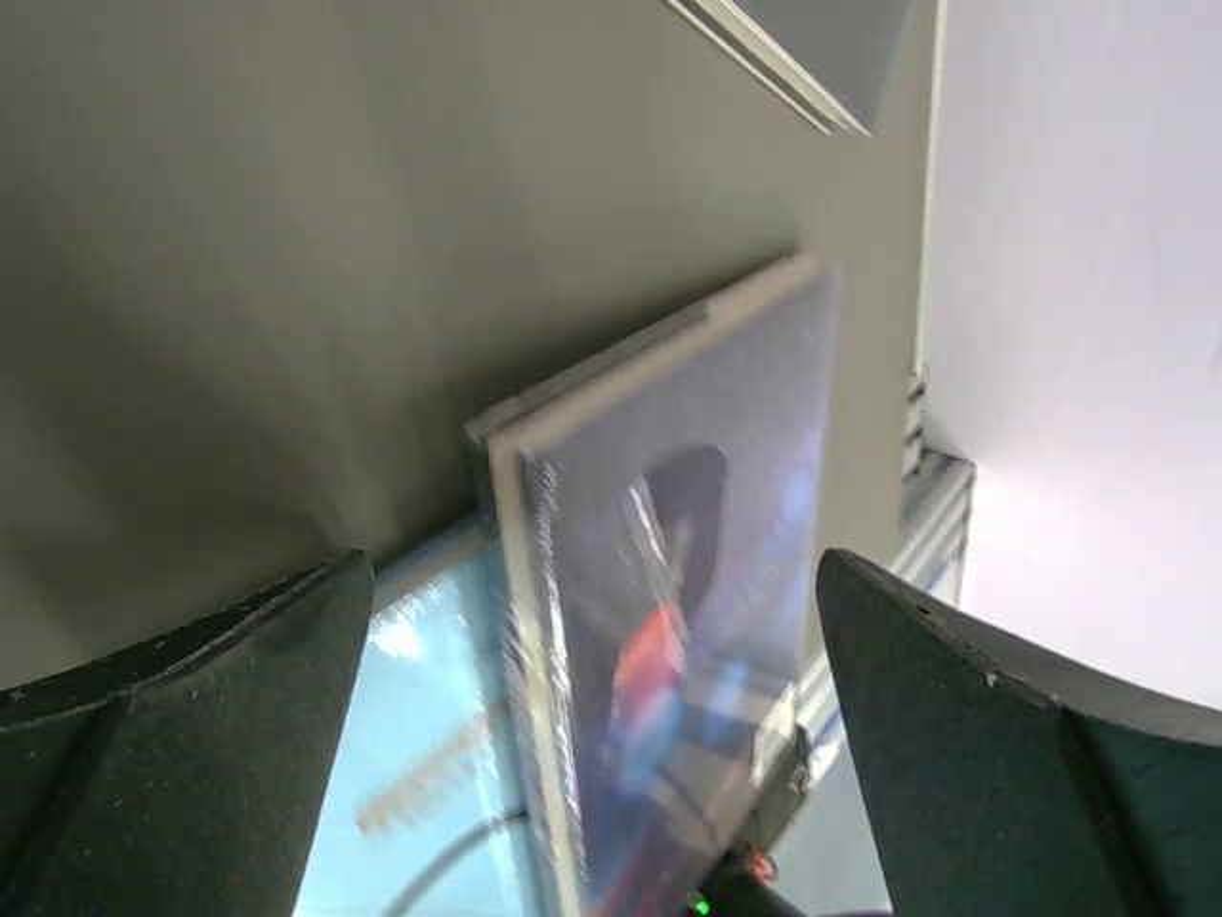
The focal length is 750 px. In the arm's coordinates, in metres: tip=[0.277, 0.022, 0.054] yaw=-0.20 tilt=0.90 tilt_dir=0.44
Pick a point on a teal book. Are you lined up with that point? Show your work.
Teal book: pixel (422, 831)
Going straight down, the gripper lands at: (554, 547)
Offset right in the image ≈ -0.025 m
Offset up in the image ≈ -0.080 m
Image right, in the arm's axes = (cos(yaw), sin(yaw)) = (cos(-0.20), sin(-0.20)) = (0.980, -0.199)
Image up, in the arm's axes = (-sin(yaw), cos(yaw)) = (0.199, 0.980)
Move = offset right * image right + offset up * image up = -0.025 * (0.980, -0.199) + (-0.080) * (0.199, 0.980) = (-0.040, -0.073) m
Goal = tip + move = (0.277, 0.022) + (-0.040, -0.073) = (0.237, -0.051) m
Length of the move = sqrt((-0.040)^2 + (-0.073)^2) = 0.083 m
Lined up (within 0.02 m)? 0.083 >= 0.02, so no
